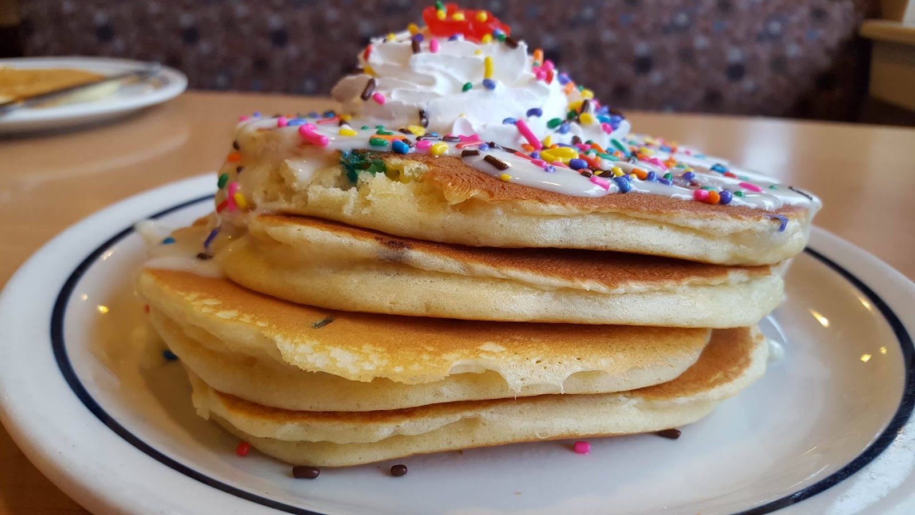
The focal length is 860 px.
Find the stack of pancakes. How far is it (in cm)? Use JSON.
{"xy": [460, 315], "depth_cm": 18.0}
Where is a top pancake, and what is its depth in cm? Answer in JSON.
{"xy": [504, 208], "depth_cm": 18.1}
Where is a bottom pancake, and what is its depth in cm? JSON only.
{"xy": [490, 415], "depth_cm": 18.1}
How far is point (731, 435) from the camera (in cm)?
19.6
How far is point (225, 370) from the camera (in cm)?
18.3
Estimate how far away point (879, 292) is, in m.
0.24
